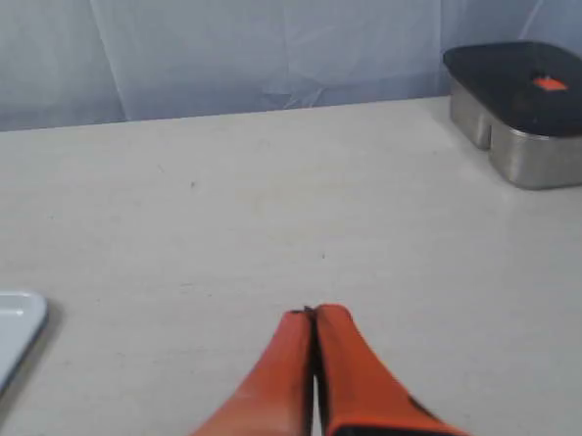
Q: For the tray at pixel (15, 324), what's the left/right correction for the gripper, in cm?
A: left 22.1
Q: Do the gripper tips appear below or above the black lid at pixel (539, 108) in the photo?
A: below
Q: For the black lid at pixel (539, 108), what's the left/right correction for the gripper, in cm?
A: right 22.2
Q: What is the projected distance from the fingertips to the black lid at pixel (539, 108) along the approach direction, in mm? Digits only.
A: 373
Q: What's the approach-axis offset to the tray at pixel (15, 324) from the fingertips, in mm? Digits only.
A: 214
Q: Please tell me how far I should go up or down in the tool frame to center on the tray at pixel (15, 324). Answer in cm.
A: down 13.0
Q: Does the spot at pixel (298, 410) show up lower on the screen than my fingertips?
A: yes
